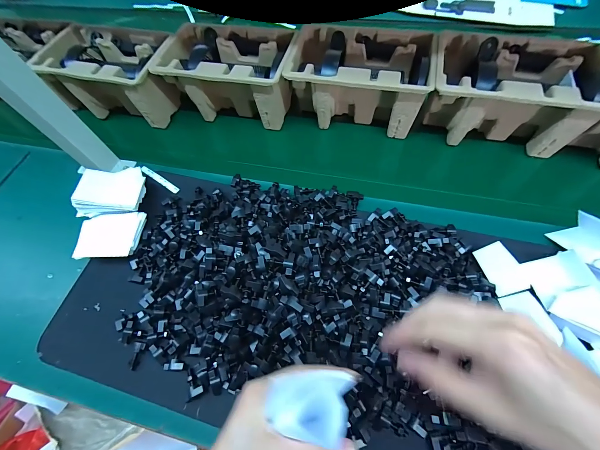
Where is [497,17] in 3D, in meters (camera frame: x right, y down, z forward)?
(0.440, -0.461, 0.593)

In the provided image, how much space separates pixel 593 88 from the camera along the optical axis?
14.07 inches

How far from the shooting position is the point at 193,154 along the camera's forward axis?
0.569 meters

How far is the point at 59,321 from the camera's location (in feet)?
1.170

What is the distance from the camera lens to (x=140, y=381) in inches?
12.44

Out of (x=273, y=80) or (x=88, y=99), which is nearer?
(x=273, y=80)

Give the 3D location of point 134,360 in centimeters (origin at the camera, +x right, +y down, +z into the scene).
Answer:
(-19.7, 16.2, 32.0)

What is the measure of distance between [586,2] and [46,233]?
1.176 m

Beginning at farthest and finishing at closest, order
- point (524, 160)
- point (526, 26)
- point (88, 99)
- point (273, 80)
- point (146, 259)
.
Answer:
point (526, 26) → point (88, 99) → point (524, 160) → point (273, 80) → point (146, 259)

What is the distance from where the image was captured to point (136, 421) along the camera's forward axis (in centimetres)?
30.0

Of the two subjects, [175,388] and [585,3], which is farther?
[585,3]

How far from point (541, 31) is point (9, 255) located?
110.1 cm

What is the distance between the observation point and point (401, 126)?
44.7 cm

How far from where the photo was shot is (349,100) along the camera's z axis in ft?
1.518

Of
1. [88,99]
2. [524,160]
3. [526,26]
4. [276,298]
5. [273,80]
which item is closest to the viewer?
[276,298]

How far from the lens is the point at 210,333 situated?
0.313 metres

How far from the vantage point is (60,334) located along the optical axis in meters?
0.347

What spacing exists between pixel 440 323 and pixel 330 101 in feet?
1.244

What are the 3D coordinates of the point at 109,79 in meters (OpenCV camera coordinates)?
(-0.315, -0.240, 0.442)

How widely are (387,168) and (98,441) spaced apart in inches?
30.35

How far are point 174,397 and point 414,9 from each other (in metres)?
0.871

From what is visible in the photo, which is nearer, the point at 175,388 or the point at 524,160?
the point at 175,388

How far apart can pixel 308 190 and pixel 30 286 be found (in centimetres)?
42.7
